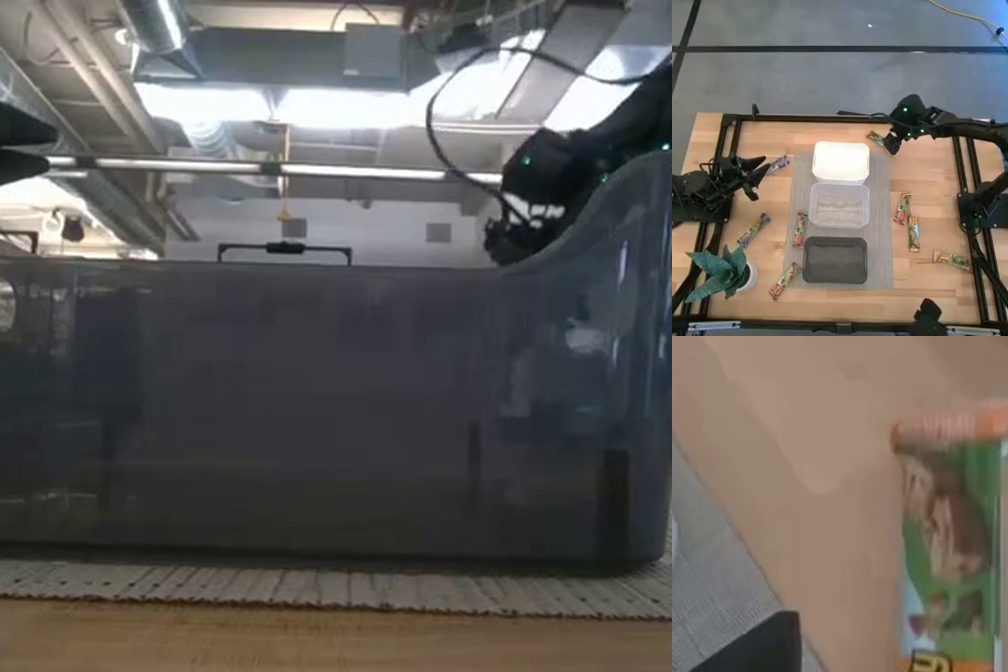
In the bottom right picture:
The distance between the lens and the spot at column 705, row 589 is 7.7in.
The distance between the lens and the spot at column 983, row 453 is 7.8in.
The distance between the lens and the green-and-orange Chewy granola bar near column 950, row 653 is 7.0in.
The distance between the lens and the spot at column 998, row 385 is 8.2in.
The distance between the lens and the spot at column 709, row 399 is 8.7in.
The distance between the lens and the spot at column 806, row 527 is 7.8in.
